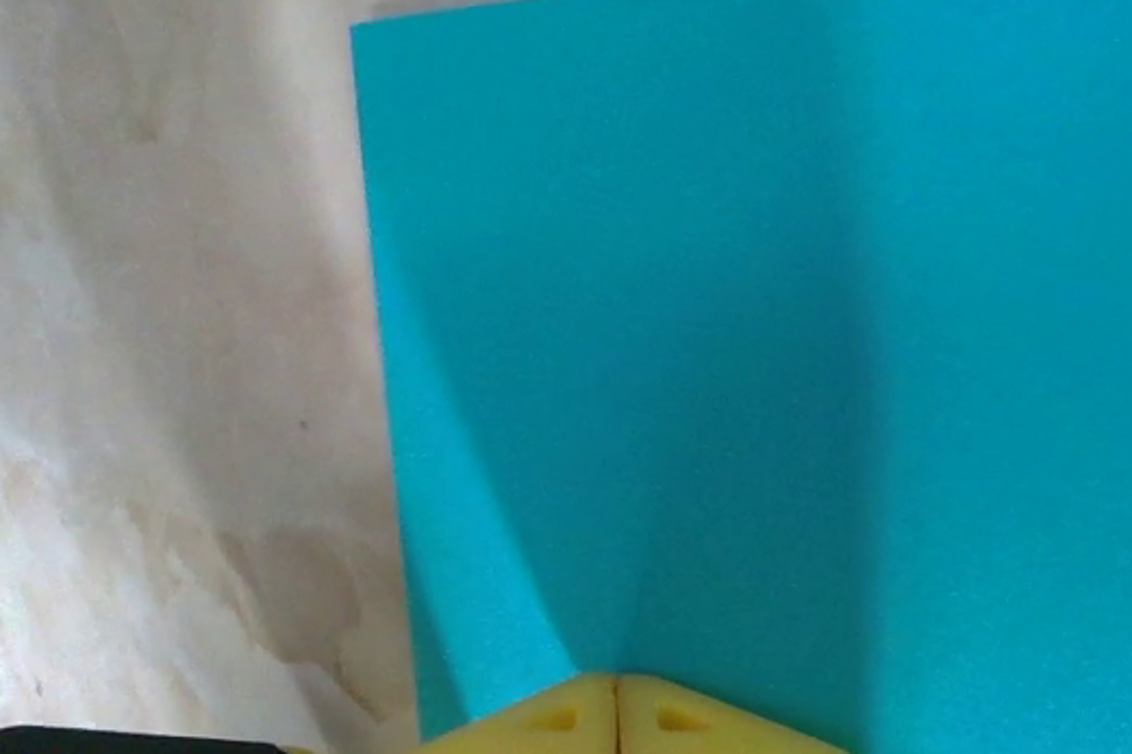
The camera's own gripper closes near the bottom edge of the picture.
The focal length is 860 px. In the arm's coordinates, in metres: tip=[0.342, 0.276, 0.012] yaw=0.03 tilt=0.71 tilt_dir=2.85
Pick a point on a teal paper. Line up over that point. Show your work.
Teal paper: pixel (841, 296)
Going straight down, the gripper lands at: (624, 713)
Offset right in the picture ≈ 0.022 m
Offset up in the picture ≈ 0.048 m
Picture right, in the arm's axes = (cos(yaw), sin(yaw)) = (cos(0.03), sin(0.03)) = (1.000, 0.030)
Picture up, in the arm's axes = (-sin(yaw), cos(yaw)) = (-0.030, 1.000)
Move = offset right * picture right + offset up * picture up = 0.022 * (1.000, 0.030) + 0.048 * (-0.030, 1.000) = (0.021, 0.049) m
New position = tip + move = (0.342, 0.276) + (0.021, 0.049) = (0.363, 0.325) m
Distance to move = sqrt(0.021^2 + 0.049^2) = 0.053 m
Already lined up (within 0.02 m)? 0.053 >= 0.02, so no
